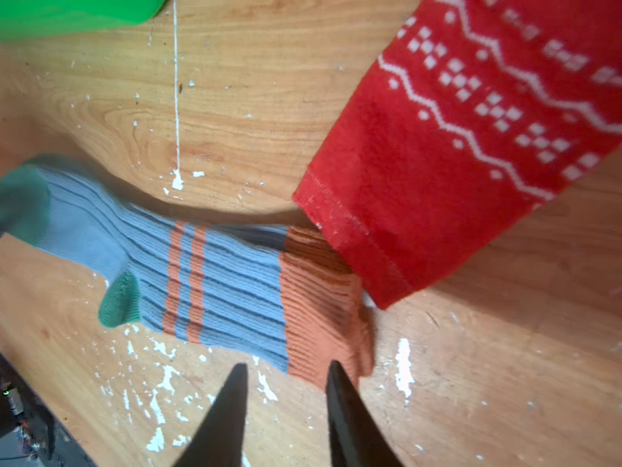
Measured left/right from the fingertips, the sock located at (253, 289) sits 21 mm to the left.
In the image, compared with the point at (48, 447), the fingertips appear higher.
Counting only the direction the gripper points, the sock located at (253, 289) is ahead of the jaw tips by 58 mm.
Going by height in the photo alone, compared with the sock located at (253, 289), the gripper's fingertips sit lower.
